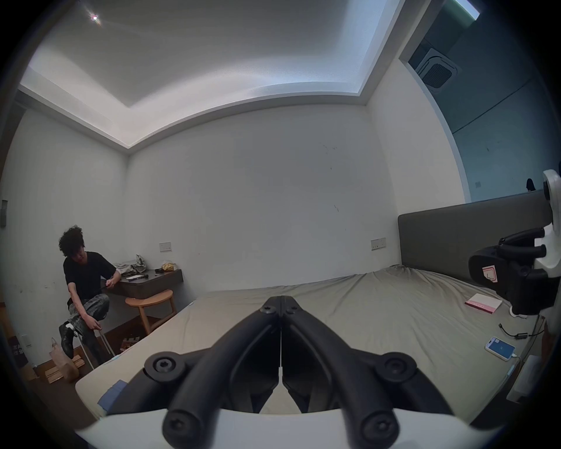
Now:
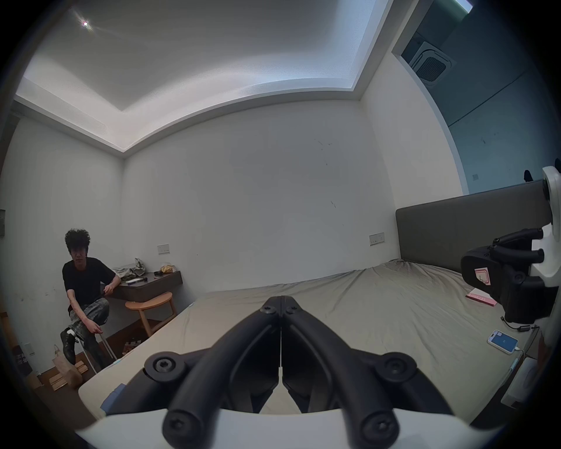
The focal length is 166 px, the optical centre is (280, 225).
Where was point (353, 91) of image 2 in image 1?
[359, 96]
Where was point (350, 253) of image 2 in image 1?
[352, 257]
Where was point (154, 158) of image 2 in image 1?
[159, 155]
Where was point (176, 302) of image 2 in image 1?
[177, 300]
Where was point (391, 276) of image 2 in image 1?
[392, 281]
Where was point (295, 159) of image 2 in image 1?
[300, 162]
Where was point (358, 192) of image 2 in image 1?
[361, 197]
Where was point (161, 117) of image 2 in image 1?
[168, 115]
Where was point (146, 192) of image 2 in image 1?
[150, 189]
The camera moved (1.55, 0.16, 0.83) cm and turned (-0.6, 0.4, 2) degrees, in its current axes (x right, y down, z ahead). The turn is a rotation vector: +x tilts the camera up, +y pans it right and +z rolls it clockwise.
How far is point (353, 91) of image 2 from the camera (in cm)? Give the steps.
In image 1: (359, 96)
Lens distortion: too large to triangulate
Estimated depth ≈ 133.5 cm
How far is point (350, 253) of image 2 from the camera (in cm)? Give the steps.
In image 1: (352, 257)
Lens distortion: small
Without the rotation = (352, 257) rotated by (0.6, -0.4, -2) degrees = (352, 253)
Parallax in x = 352 − 350 = 2 px, too small to triangulate
Estimated depth ≈ 144.2 cm
